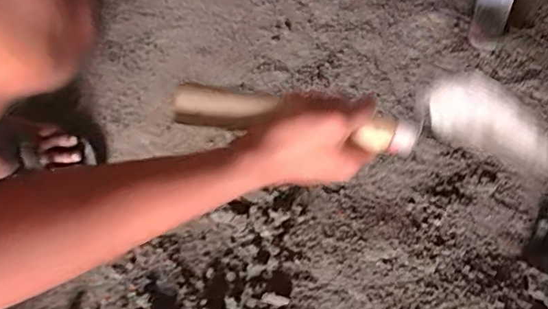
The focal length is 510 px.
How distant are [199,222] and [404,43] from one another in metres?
0.341

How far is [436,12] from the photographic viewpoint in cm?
66.7

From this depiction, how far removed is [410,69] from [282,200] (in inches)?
9.33

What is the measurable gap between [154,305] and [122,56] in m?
0.336

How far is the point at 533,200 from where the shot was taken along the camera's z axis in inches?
21.57

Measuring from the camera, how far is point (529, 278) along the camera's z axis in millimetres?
502

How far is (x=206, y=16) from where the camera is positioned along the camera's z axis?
2.427 feet

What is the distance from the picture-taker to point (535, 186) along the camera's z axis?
55.5 centimetres

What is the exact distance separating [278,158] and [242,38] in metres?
0.352

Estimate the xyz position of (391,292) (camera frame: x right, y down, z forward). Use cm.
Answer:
(12.6, 14.7, 54.2)

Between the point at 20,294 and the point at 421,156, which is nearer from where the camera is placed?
the point at 20,294

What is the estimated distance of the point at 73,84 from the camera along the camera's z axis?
0.732 meters

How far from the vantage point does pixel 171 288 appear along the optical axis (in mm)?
594

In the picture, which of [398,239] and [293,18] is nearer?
[398,239]

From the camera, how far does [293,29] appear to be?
27.63 inches

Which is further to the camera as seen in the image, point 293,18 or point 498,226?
point 293,18

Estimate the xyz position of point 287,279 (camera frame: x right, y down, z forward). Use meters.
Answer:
(0.017, 0.134, 0.569)

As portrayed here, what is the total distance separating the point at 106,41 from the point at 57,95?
0.095m

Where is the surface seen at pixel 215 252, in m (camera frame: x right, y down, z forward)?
(-0.060, 0.107, 0.601)

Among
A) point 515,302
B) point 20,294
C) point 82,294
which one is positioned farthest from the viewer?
point 82,294

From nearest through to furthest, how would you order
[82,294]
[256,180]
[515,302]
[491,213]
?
1. [256,180]
2. [515,302]
3. [491,213]
4. [82,294]

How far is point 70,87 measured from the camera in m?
0.732

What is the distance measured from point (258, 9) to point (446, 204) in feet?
1.249
